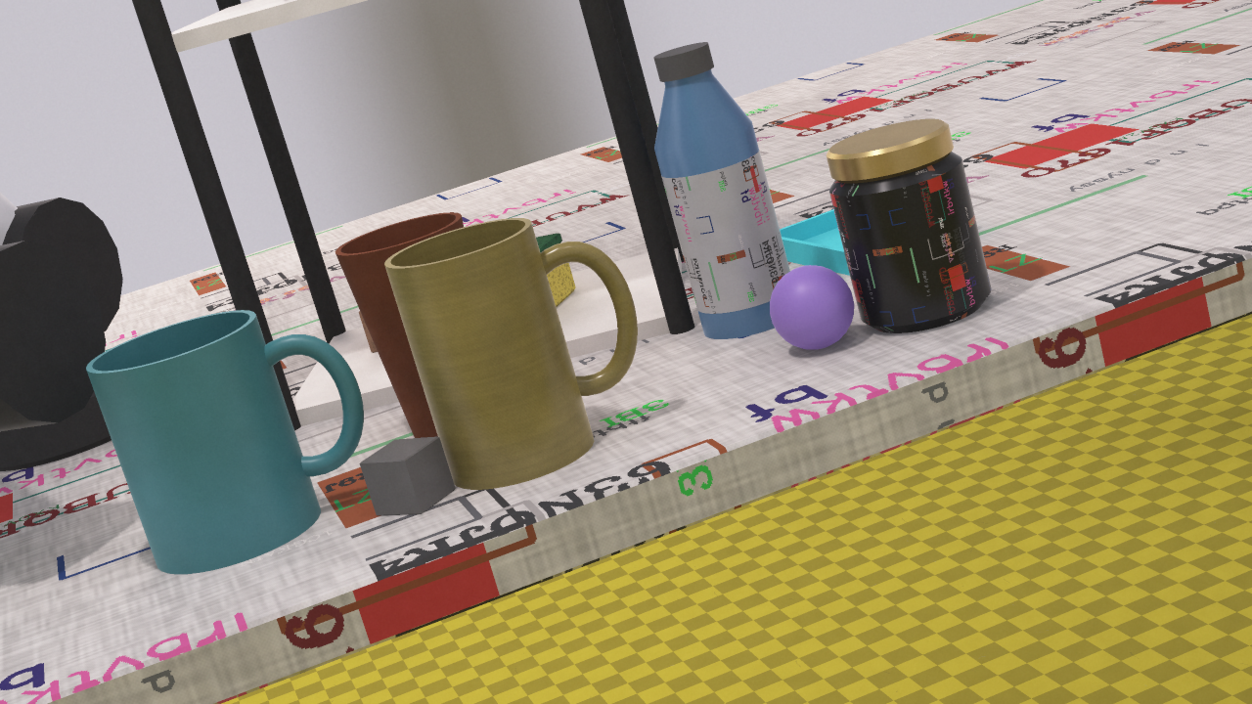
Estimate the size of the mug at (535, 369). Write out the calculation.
True size ≈ 12.6 cm
Endpoints: (489, 221), (565, 465)
Size in the image = √((565 − 489)² + (465 − 221)²) = 256 px
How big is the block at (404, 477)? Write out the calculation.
True size ≈ 3.8 cm
Endpoints: (368, 489), (447, 464)
Size in the image = √((447 − 368)² + (489 − 464)²) = 83 px
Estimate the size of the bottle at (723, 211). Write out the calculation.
True size ≈ 15.8 cm
Endpoints: (680, 47), (755, 333)
Size in the image = √((755 − 680)² + (333 − 47)²) = 296 px
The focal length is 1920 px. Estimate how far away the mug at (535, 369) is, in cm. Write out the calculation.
Depth = focal length × true size ÷ size in the image = 1920 × 12.6 ÷ 256 = 94.5 cm
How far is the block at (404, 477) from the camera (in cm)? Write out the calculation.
Depth = focal length × true size ÷ size in the image = 1920 × 3.8 ÷ 83 = 87.9 cm
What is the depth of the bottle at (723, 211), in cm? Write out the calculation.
Depth = focal length × true size ÷ size in the image = 1920 × 15.8 ÷ 296 = 102.5 cm
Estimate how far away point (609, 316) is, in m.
1.12
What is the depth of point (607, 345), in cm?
108.7
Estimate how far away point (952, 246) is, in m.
0.94
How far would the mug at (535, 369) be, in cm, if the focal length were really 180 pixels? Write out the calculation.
Depth = focal length × true size ÷ size in the image = 180 × 12.6 ÷ 256 = 8.9 cm
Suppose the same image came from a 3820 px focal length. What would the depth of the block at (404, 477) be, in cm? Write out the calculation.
Depth = focal length × true size ÷ size in the image = 3820 × 3.8 ÷ 83 = 174.9 cm
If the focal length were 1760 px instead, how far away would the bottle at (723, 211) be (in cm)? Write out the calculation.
Depth = focal length × true size ÷ size in the image = 1760 × 15.8 ÷ 296 = 93.9 cm
